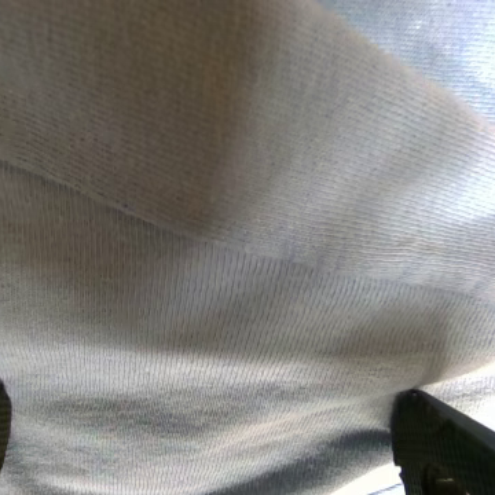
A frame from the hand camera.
What is the current distance between the fingertips and the fabric located at (151, 206)? I need it in inches. Leave out the unit. 1.8
